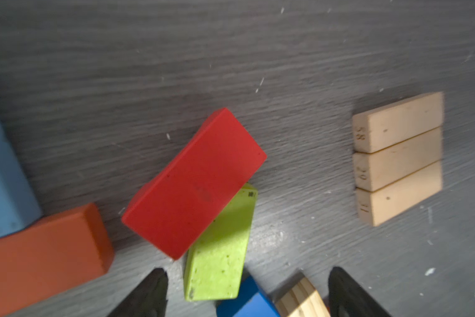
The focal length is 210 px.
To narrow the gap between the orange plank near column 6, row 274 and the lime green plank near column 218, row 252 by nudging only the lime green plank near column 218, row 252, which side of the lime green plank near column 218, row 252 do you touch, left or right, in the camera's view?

right

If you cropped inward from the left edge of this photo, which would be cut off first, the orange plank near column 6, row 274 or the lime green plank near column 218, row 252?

the orange plank

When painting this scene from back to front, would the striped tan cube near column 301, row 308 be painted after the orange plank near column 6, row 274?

no

